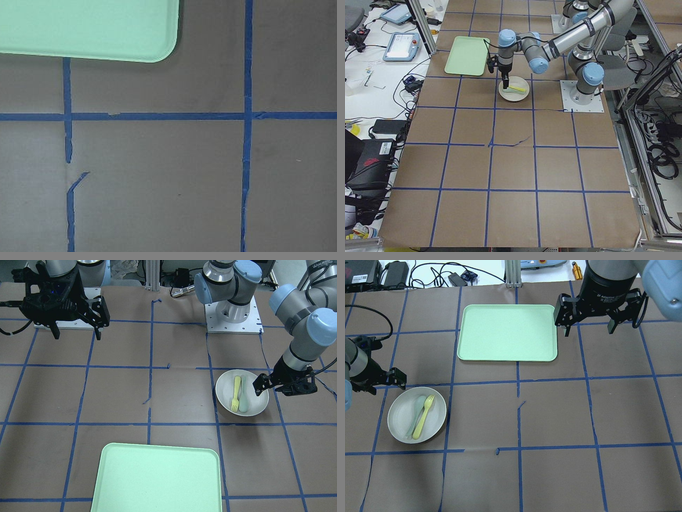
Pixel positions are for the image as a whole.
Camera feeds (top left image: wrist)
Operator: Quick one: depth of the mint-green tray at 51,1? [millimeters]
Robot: 477
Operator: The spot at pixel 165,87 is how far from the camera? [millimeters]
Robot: 483
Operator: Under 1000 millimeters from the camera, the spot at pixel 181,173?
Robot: Yes
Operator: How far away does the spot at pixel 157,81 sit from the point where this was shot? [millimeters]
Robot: 483
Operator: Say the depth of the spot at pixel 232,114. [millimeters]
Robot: 484
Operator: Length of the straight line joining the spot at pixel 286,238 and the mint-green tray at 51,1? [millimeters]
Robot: 443
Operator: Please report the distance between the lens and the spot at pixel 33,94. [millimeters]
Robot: 486
